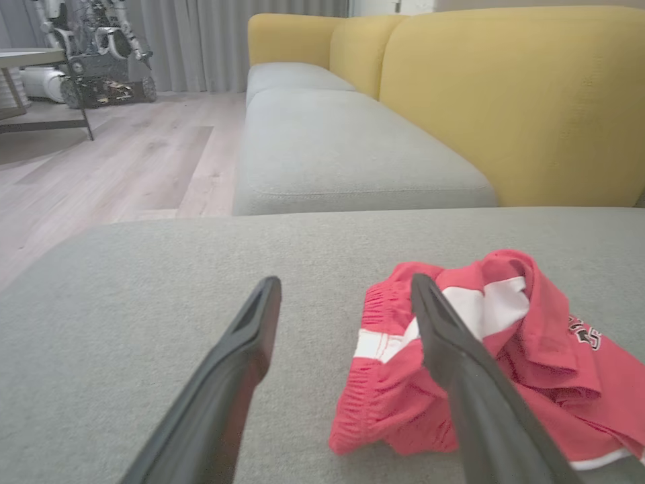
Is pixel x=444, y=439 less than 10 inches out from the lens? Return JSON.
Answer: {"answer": true}
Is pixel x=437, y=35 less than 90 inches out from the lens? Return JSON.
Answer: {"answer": true}
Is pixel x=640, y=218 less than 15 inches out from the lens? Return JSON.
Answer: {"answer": false}
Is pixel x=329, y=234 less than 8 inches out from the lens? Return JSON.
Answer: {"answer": false}
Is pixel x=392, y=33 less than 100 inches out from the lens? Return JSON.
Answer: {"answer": true}
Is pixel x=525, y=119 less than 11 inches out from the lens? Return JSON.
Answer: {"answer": false}
